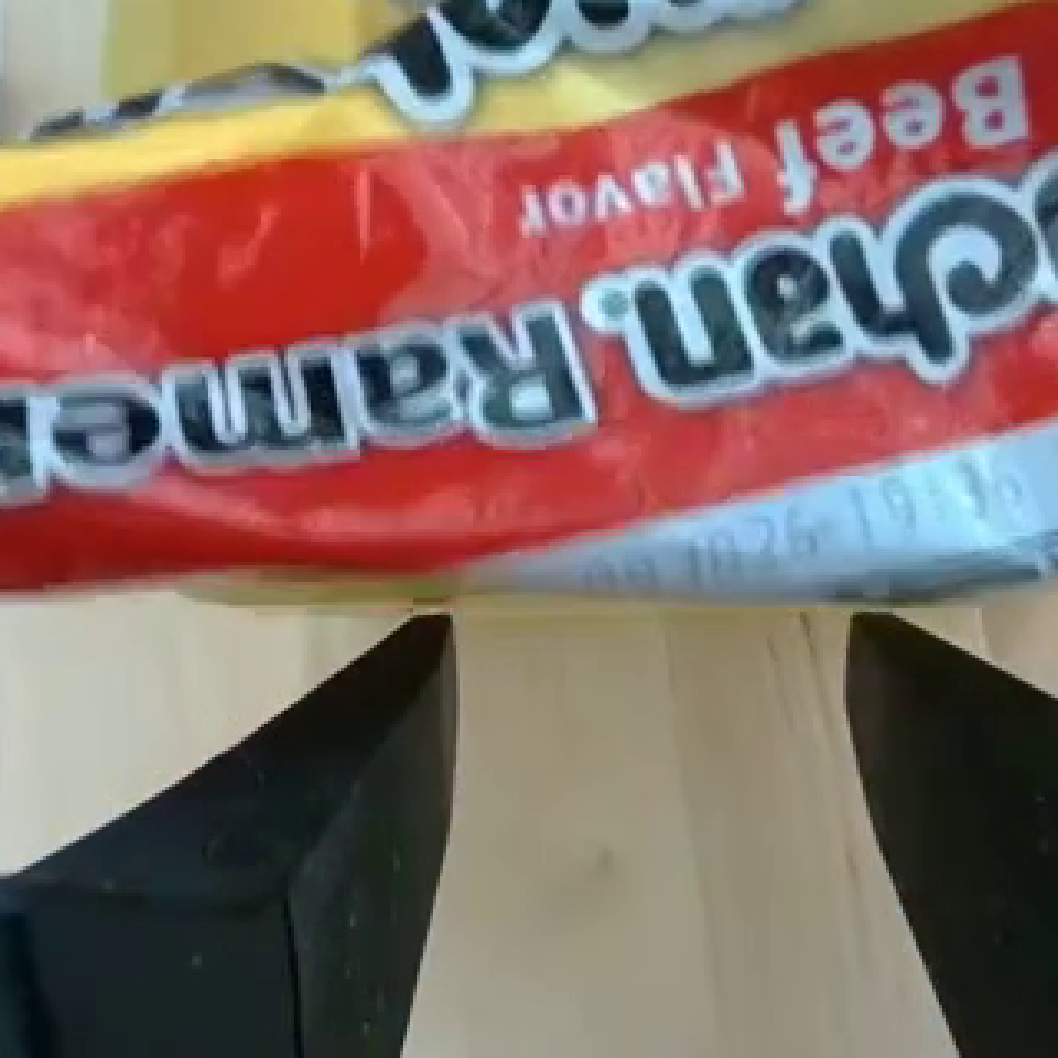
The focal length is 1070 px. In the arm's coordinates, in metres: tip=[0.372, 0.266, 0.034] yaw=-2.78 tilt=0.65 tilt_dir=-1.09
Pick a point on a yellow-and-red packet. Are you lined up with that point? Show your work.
Yellow-and-red packet: pixel (937, 262)
Spot straight below the gripper: (670, 652)
Offset right in the image ≈ 0.016 m
Offset up in the image ≈ 0.017 m
Image right, in the arm's axes = (cos(yaw), sin(yaw)) = (cos(-2.78), sin(-2.78)) = (-0.935, -0.354)
Image up, in the arm's axes = (-sin(yaw), cos(yaw)) = (0.354, -0.935)
Move = offset right · image right + offset up · image up = 0.016 · (-0.935, -0.354) + 0.017 · (0.354, -0.935) = (-0.009, -0.022) m
New position = tip + move = (0.372, 0.266) + (-0.009, -0.022) = (0.363, 0.244) m
Distance to move = √((-0.009)² + (-0.022)²) = 0.024 m
Lined up (within 0.02 m)? 0.024 ≥ 0.02, so no
